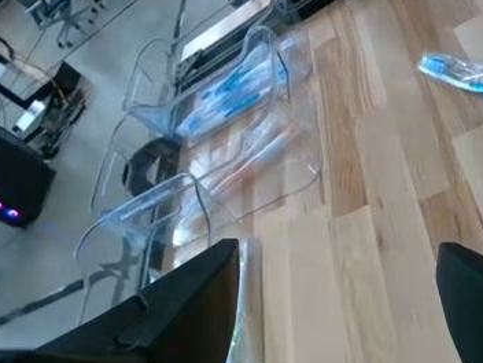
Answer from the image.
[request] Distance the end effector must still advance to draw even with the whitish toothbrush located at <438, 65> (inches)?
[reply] 14.9 in
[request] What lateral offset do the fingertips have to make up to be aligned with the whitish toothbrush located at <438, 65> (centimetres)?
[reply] 12.9 cm to the right
